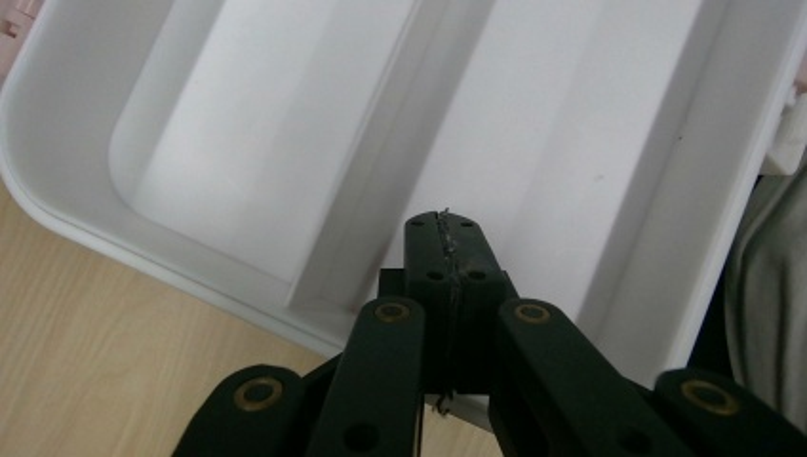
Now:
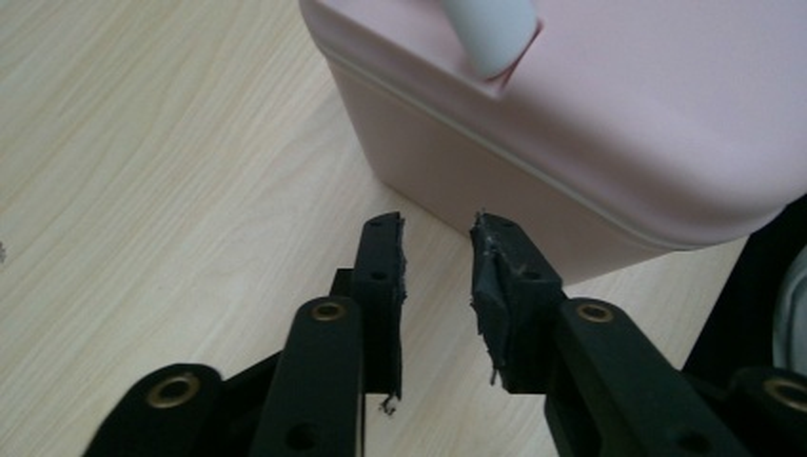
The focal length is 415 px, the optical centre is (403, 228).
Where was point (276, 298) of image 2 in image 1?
[182, 391]
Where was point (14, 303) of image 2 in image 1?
out of view
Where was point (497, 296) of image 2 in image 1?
on the gripper
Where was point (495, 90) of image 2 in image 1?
moved
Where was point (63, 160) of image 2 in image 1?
out of view
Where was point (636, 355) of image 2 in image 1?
on the gripper
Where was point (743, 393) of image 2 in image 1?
on the gripper
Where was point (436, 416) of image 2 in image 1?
out of view
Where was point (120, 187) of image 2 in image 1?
out of view
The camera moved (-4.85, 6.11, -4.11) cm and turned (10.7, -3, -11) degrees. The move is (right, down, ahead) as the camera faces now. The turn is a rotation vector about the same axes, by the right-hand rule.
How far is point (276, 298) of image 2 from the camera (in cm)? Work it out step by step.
Match in image 1: (182, 391)
Lens distortion: small
Without the rotation = (182, 391) rotated by (-10.7, 3, 11) degrees = (156, 434)
Disparity in y = 434 - 298 = 136 px
Pixels from centre = 434 - 228 = 206 px
Depth = (focal length × move down - pixels from centre × move ahead) / disparity = (415 × 6.11 - 206 × (-4.11)) / 136 = (2535.65 - (-846.66)) / 136 = 3382.31 / 136 = 24.9 cm
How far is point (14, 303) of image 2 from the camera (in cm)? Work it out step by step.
Match in image 1: out of view, so can't triangulate
Estimated depth ≈ 25.7 cm
